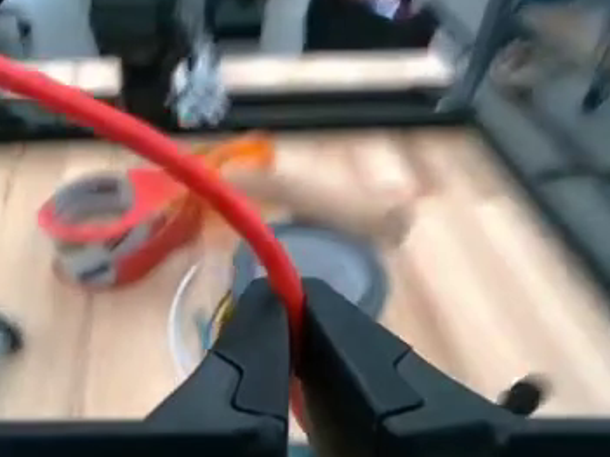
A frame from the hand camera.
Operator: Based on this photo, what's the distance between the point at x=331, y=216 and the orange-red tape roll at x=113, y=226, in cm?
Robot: That's roughly 16.2 cm.
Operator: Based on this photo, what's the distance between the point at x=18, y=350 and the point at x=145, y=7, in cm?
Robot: That's roughly 30.9 cm.
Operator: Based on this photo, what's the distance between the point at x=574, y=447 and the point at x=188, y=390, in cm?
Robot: That's roughly 4.0 cm.
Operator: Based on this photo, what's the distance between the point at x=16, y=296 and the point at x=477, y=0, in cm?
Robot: That's roughly 324.7 cm.
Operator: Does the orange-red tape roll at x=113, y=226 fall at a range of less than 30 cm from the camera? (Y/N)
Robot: N.
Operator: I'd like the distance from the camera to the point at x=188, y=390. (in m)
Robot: Depth: 0.064 m.
